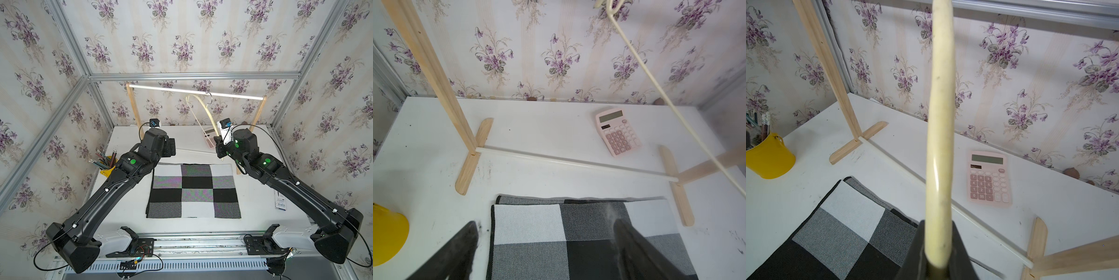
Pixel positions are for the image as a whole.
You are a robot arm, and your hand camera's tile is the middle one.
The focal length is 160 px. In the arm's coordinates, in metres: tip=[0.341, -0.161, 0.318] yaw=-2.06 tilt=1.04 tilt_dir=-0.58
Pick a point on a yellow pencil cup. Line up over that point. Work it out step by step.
Yellow pencil cup: pixel (375, 237)
Spot straight below the gripper: (528, 240)
Error right in the picture ≈ -0.263 m
Error up in the picture ≈ 0.002 m
Picture right, in the arm's axes = (cos(yaw), sin(yaw)) = (cos(-2.06), sin(-2.06)) = (-0.470, -0.883)
Picture up, in the arm's axes = (-sin(yaw), cos(yaw)) = (0.883, -0.470)
Move = error right · picture right + error up · picture up = -0.263 · (-0.470, -0.883) + 0.002 · (0.883, -0.470) = (0.125, 0.231) m
Target = tip + move = (0.341, -0.161) + (0.125, 0.231) = (0.466, 0.070) m
Length of the move = √(0.125² + 0.231²) = 0.263 m
Lined up already (within 0.02 m)? 0.263 ≥ 0.02, so no
